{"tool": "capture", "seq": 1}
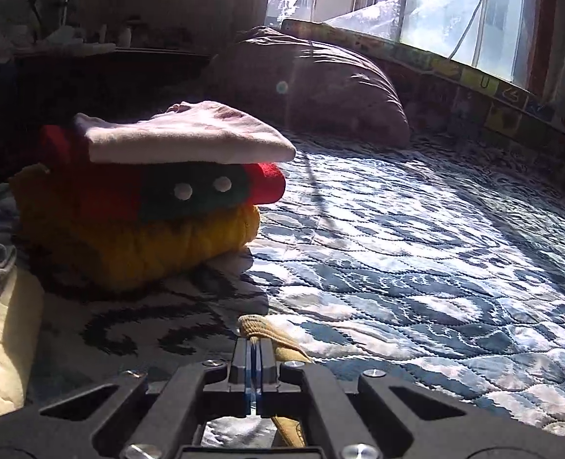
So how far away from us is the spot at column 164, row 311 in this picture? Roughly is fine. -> The spot at column 164, row 311 appears at a camera distance of 10 inches.
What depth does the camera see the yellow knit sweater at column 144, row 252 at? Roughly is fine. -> From where the picture was taken, the yellow knit sweater at column 144, row 252 is about 10 inches away.
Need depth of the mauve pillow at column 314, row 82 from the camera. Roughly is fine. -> In camera coordinates, the mauve pillow at column 314, row 82 has a depth of 42 inches.
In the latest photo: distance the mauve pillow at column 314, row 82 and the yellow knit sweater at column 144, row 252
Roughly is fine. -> The segment joining the mauve pillow at column 314, row 82 and the yellow knit sweater at column 144, row 252 has a length of 38 inches.
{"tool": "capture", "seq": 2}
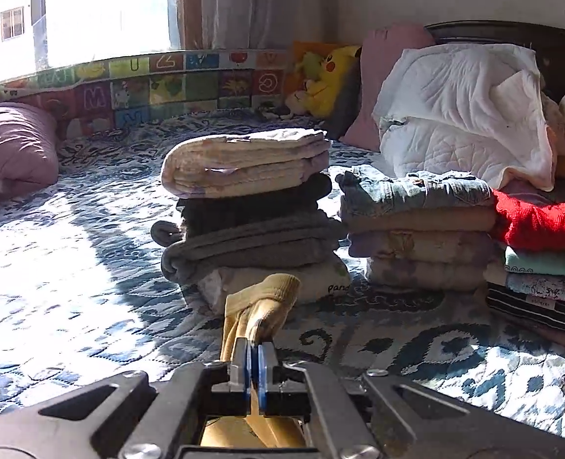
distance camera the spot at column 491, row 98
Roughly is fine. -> The spot at column 491, row 98 has a depth from the camera of 30 inches.
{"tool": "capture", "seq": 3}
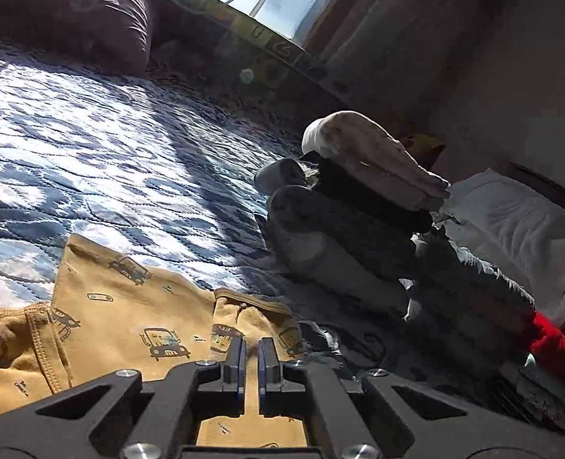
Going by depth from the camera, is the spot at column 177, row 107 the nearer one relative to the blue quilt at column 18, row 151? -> no
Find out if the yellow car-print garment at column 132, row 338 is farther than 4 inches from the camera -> yes
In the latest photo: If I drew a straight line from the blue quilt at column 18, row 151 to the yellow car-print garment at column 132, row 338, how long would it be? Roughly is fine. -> The distance of the blue quilt at column 18, row 151 from the yellow car-print garment at column 132, row 338 is about 11 inches.
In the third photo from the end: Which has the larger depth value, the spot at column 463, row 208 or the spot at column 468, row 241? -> Of the spot at column 463, row 208 and the spot at column 468, row 241, the camera is farther from the spot at column 463, row 208.
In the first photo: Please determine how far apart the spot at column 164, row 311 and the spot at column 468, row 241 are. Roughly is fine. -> The straight-line distance between the spot at column 164, row 311 and the spot at column 468, row 241 is 18 inches.
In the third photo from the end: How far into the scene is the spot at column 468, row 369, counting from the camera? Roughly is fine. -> Along the camera's viewing axis, the spot at column 468, row 369 is 10 inches out.
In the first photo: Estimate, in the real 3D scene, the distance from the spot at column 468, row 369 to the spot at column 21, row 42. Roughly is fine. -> A string stretched from the spot at column 468, row 369 to the spot at column 21, row 42 would measure 54 inches.
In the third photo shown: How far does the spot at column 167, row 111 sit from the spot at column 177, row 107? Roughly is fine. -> Between the spot at column 177, row 107 and the spot at column 167, row 111, the distance is 4 inches.
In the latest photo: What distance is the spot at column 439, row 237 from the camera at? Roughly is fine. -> The camera is separated from the spot at column 439, row 237 by 22 inches.
